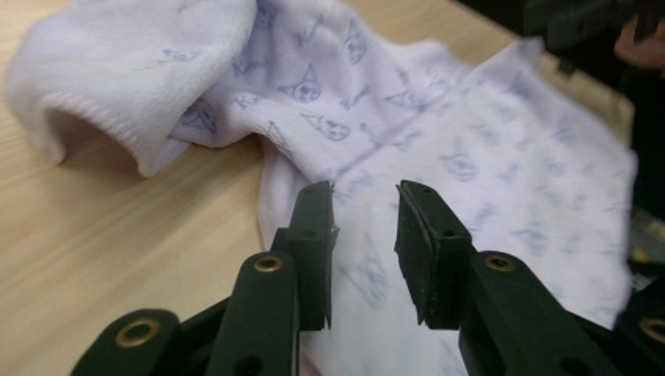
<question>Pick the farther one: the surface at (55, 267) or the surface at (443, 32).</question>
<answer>The surface at (443, 32)</answer>
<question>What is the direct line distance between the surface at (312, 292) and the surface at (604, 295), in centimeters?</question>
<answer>Roughly 22.4 centimetres</answer>
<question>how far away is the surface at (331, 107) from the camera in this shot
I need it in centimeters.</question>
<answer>Roughly 23.5 centimetres</answer>
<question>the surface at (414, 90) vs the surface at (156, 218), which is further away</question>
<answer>The surface at (414, 90)</answer>
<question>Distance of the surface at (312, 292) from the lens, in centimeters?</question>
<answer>Roughly 7.2 centimetres</answer>
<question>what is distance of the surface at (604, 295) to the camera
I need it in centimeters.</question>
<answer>Roughly 20.8 centimetres</answer>
